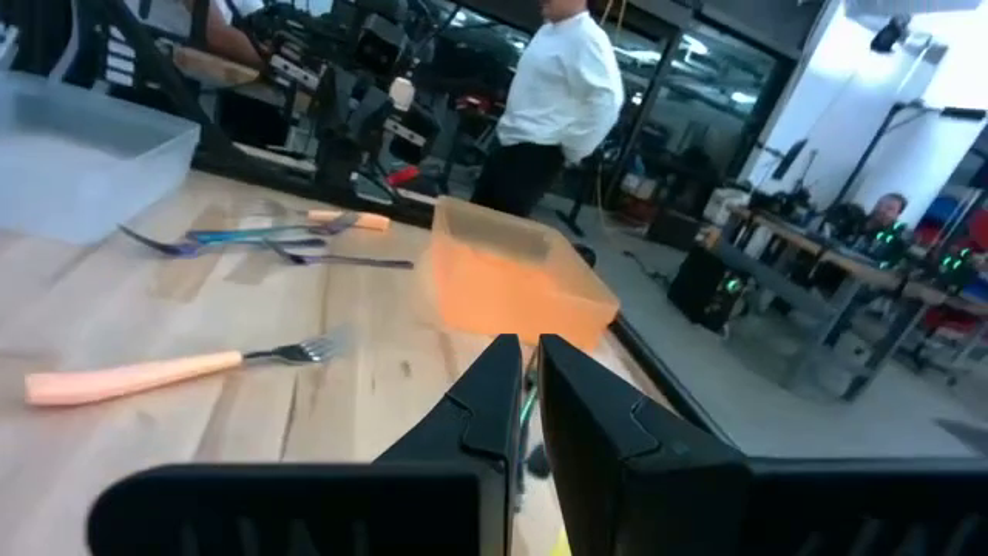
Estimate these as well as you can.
To line the gripper up with the orange handle located at (56, 388) in its own frame, it must move 8.4 cm down.
Lining my fingers up with the dark fork located at (300, 260) takes a sideways move of 18.9 cm left.
The fingertips would draw even with the dark fork located at (300, 260) after a forward move of 34.5 cm.
